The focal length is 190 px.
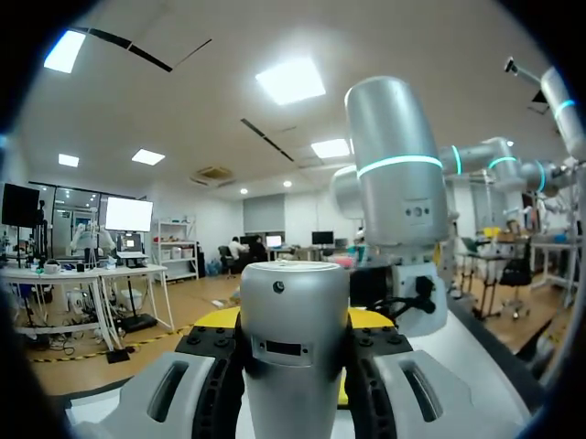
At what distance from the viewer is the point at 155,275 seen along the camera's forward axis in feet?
11.866

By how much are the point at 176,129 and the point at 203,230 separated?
3294 millimetres

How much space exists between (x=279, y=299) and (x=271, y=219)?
18.492ft

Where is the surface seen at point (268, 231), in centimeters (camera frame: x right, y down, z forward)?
(-84.1, 17.5, 565.9)

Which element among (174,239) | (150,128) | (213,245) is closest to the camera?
(150,128)

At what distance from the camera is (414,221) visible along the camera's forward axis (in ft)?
0.479

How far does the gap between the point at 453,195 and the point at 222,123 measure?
17.801ft

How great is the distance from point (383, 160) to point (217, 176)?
15.634 ft

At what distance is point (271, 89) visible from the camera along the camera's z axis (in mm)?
1661

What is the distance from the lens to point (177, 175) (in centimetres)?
387.4

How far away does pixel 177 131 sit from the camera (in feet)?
7.423

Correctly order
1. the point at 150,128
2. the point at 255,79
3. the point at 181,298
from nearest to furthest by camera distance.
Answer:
the point at 255,79 → the point at 150,128 → the point at 181,298

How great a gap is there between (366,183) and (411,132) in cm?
7.1

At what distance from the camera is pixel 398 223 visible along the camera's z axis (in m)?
0.152

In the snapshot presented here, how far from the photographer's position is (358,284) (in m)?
0.178

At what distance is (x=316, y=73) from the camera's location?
1.470m

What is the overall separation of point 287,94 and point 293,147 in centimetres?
151.0

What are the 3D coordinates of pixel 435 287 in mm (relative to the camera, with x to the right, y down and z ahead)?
(124, 55, 136)

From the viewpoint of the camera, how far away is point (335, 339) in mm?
72

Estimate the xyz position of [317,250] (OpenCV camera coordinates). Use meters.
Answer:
(0.472, 0.578, 4.584)

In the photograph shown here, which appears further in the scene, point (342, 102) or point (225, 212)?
point (225, 212)

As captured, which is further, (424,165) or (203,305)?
(203,305)

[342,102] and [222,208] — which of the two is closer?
[342,102]
